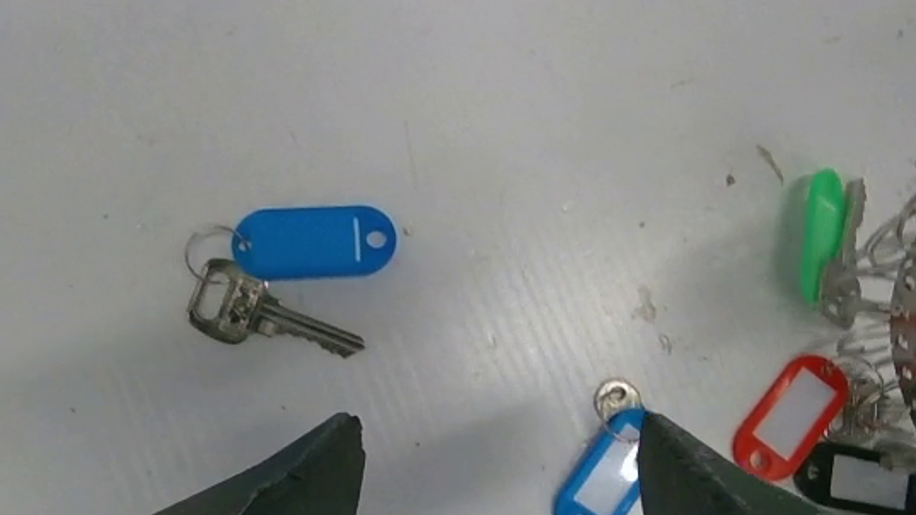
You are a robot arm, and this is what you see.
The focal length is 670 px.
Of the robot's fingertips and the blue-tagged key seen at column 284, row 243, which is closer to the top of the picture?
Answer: the blue-tagged key seen at column 284, row 243
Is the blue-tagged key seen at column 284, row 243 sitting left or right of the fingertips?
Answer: left
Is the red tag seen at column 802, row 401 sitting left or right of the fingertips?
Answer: right
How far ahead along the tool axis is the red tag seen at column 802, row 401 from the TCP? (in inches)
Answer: 2.0
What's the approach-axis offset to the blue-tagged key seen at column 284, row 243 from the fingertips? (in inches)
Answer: 2.7
